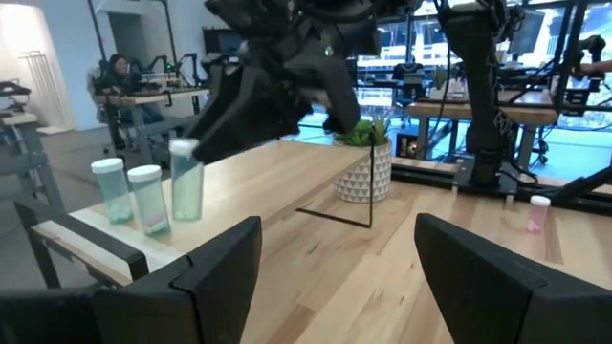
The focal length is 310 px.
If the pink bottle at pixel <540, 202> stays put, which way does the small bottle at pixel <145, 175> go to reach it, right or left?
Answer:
right
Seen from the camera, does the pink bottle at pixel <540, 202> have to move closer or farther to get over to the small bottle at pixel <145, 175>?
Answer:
closer
